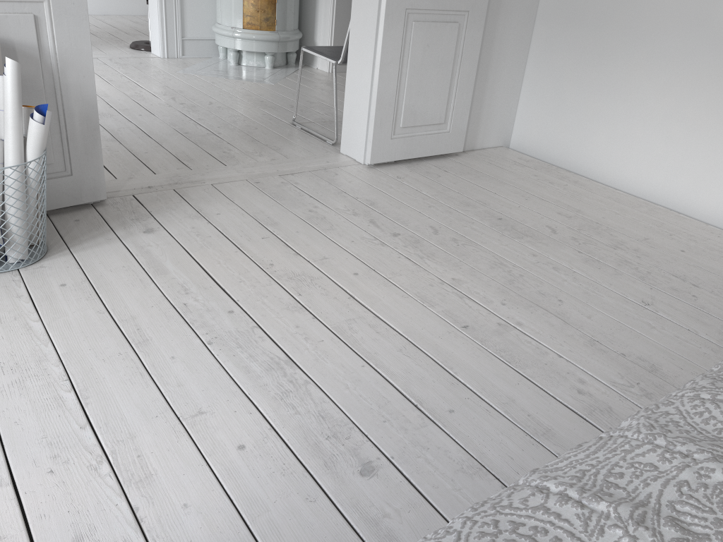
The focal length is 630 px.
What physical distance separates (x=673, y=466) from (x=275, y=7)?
5.23 metres

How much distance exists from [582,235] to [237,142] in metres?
1.87

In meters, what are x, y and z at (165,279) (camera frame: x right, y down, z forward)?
(-0.64, 0.03, 2.03)

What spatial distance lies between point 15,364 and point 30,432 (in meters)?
0.27

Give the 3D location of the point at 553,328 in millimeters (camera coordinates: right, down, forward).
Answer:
(605, 188, 1969)

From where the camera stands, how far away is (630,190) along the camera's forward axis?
3.31 meters

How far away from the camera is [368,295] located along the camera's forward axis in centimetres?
206

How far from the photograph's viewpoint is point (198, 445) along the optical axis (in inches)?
54.7

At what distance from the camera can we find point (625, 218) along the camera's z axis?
292 cm

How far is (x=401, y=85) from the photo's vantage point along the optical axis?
3.13 meters

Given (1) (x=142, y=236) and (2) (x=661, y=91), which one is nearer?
(1) (x=142, y=236)

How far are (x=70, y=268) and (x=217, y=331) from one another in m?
0.61

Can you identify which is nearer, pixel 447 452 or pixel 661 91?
pixel 447 452

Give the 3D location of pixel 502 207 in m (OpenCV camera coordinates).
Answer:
(0.65, -0.29, 2.91)

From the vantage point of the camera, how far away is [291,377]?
64.3 inches

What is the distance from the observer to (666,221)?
2.94 meters

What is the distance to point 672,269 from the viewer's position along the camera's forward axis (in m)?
2.46

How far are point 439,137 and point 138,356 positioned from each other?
2.25m

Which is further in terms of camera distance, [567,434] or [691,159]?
[691,159]

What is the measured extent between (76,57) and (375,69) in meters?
1.36

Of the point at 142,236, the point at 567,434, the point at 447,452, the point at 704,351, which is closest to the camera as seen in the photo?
the point at 447,452

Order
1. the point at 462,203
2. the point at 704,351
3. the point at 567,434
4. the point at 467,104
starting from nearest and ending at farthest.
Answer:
1. the point at 567,434
2. the point at 704,351
3. the point at 462,203
4. the point at 467,104

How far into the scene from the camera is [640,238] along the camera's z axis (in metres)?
2.72
